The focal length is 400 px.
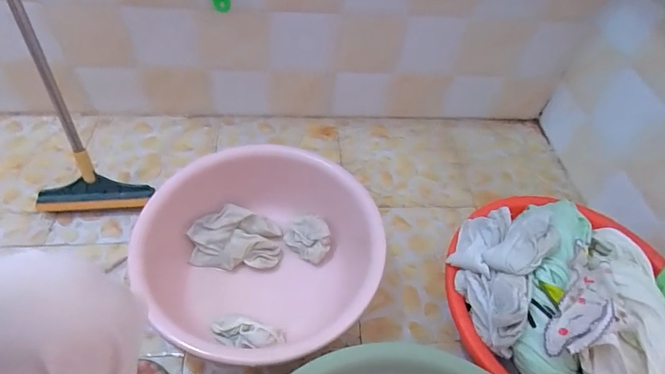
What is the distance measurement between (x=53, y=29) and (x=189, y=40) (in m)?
0.260

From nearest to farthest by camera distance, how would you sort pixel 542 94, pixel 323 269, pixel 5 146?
pixel 323 269, pixel 5 146, pixel 542 94

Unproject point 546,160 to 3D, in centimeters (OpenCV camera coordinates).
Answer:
(53.3, -6.6, 100.4)

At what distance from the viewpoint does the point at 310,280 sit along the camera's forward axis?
0.790m

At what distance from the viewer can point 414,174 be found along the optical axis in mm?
974

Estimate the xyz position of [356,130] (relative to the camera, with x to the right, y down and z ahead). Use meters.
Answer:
(0.062, -0.146, 1.043)

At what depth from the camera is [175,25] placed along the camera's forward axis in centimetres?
81.6

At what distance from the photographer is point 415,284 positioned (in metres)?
0.779

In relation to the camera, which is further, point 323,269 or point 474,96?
point 474,96

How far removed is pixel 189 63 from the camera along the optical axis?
89.0 centimetres

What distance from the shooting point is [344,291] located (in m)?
0.775

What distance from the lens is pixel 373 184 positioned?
94.2 centimetres

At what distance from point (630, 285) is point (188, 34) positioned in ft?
2.953

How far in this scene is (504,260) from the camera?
0.597 meters

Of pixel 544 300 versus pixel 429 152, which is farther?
pixel 429 152

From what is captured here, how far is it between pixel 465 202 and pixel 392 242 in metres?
0.216

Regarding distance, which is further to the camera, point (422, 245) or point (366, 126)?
point (366, 126)

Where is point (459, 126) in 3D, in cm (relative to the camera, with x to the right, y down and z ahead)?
(34.1, -16.4, 108.3)

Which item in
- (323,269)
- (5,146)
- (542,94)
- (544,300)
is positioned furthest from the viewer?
(542,94)

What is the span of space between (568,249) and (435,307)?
0.834ft

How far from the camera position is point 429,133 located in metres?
1.062

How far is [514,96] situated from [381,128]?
1.209 feet

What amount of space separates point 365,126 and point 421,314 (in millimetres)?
506
